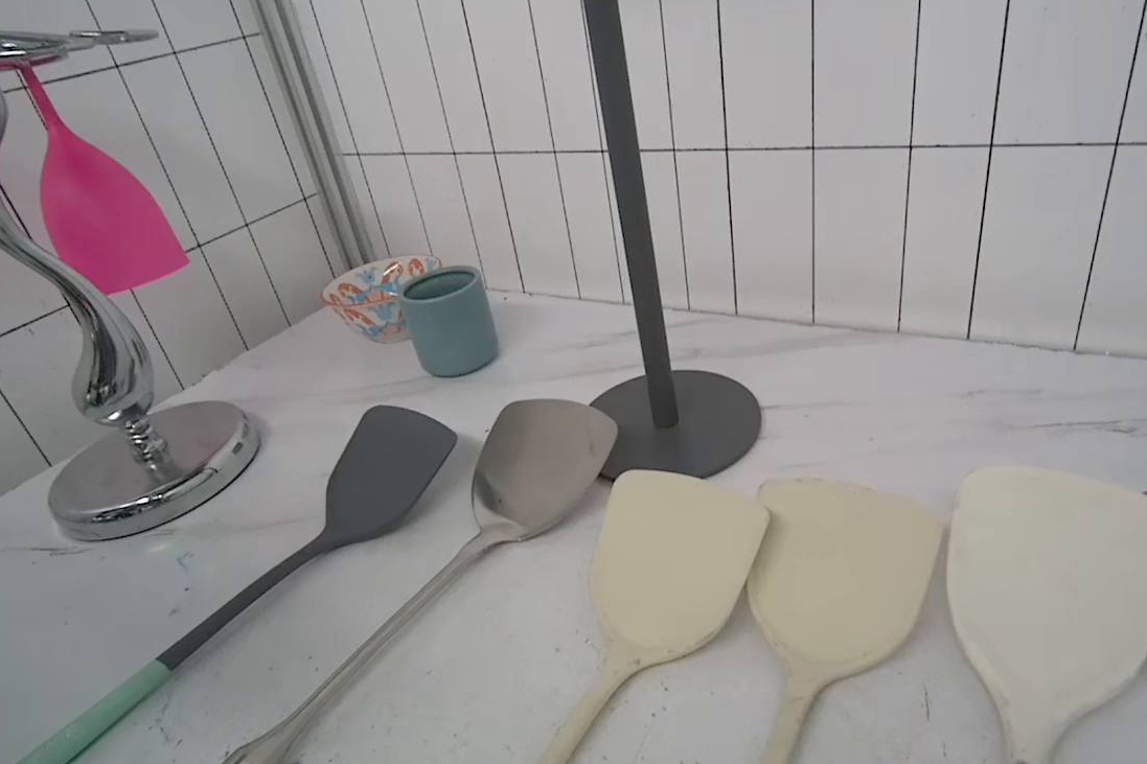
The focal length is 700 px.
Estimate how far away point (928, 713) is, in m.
0.32
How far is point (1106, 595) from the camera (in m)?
0.32
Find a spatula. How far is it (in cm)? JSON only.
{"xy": [1056, 539], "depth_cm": 33.9}
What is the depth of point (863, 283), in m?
0.62
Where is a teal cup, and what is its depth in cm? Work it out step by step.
Position in the image: (442, 300)
Endpoints: (433, 272), (469, 372)
Size in the image = √((469 - 433)² + (372 - 272)²) = 106 px
Actual size ≈ 9.9 cm
Distance from the camera = focal length × actual size / size in the image = 700 × 9.9 / 106 = 65.4 cm
